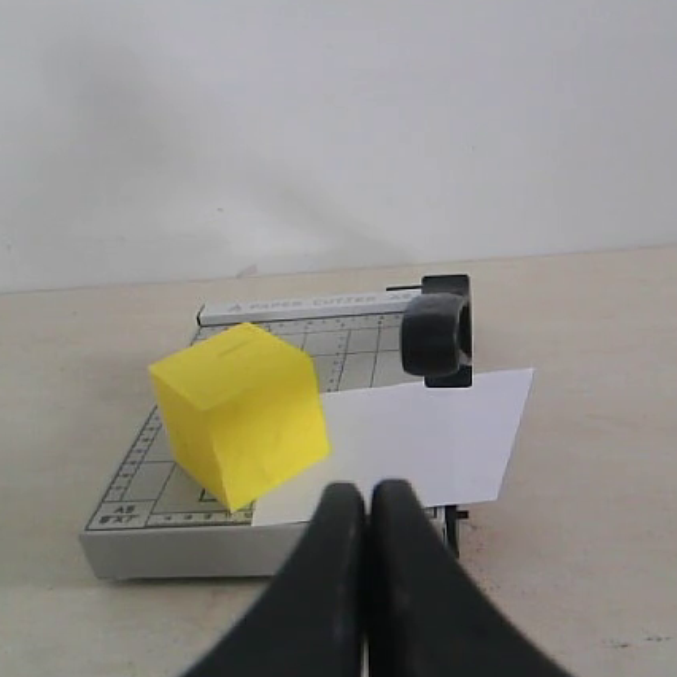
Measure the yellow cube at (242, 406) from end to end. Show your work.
Actual size ≈ 8.3 cm
Edges: (209, 338), (279, 483)
Size in pixels = sqrt((279 - 209)^2 + (483 - 338)^2) = 161 px
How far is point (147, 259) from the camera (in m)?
0.732
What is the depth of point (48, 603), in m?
0.400
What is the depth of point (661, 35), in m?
0.579
